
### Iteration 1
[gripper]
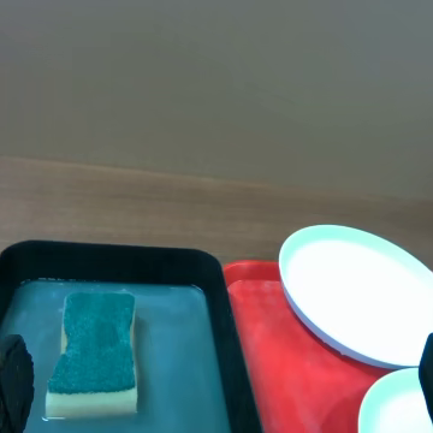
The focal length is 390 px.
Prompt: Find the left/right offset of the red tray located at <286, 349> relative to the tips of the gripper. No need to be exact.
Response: 52 millimeters right


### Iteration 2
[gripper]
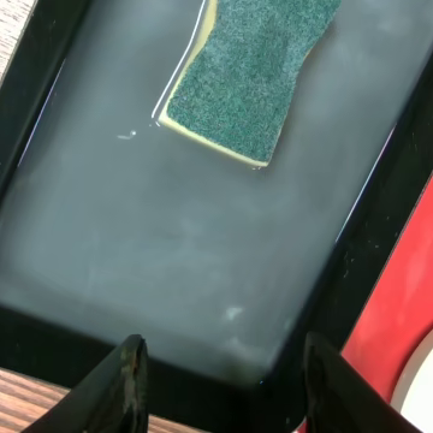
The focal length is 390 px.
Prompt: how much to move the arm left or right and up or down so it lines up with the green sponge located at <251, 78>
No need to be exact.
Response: 11 millimeters right, 51 millimeters up

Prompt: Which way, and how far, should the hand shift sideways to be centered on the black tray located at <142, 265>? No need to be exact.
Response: 44 millimeters left


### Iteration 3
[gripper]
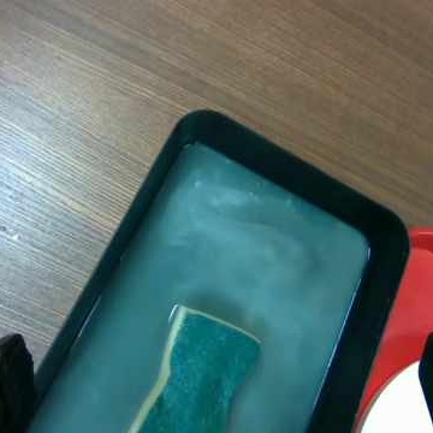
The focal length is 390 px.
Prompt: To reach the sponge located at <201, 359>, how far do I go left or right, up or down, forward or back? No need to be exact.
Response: 15 millimeters left, 113 millimeters down, 106 millimeters forward


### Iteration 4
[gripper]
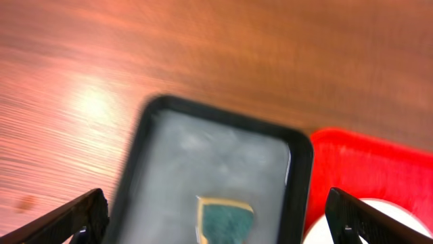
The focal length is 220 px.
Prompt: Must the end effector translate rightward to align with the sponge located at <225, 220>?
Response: Yes

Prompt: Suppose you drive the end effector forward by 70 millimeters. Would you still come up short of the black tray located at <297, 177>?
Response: Yes

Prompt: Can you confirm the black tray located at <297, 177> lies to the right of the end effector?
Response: Yes

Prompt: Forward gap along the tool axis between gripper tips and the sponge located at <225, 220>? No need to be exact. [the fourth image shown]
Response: 102 millimeters

